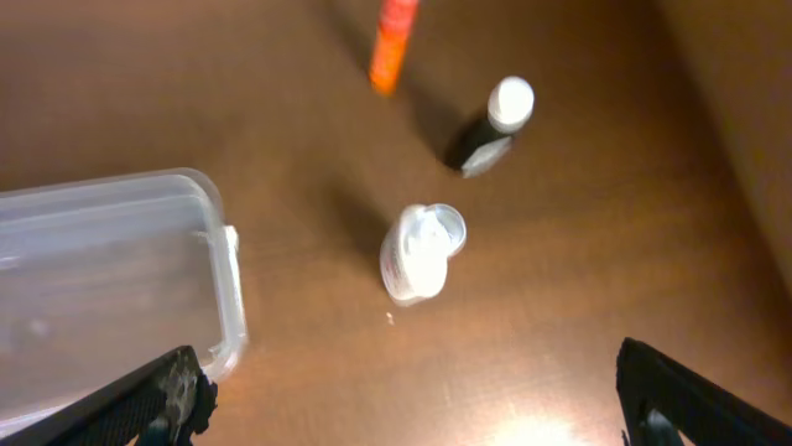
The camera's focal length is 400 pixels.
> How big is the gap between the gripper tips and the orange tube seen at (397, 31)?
roughly 12.1 in
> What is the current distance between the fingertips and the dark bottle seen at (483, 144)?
roughly 11.0 in
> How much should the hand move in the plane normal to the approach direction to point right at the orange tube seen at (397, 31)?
right by 0.1 in, then up by 3.0 in
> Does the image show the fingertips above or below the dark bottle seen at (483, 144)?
below
